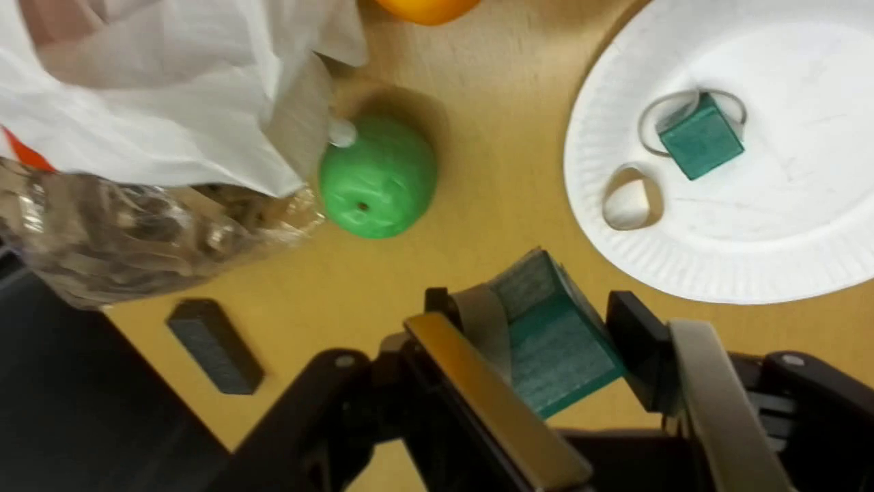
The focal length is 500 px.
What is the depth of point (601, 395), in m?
0.482
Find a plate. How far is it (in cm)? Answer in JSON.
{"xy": [785, 253], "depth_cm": 33.7}
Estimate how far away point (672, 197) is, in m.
0.333
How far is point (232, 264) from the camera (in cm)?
41.9
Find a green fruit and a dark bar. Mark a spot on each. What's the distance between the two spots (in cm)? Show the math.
Green fruit: at (379, 180), depth: about 32.0 cm
Dark bar: at (215, 348), depth: about 55.6 cm
Gap in the image plane: about 26.0 cm
Depth gap = 55.6 - 32.0 = 23.6 cm
Distance = sqrt(gap in the image plane^2 + depth gap^2) = sqrt(26.0^2 + 23.6^2) = 35.1 cm
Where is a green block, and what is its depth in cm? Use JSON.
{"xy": [567, 363], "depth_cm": 14.6}
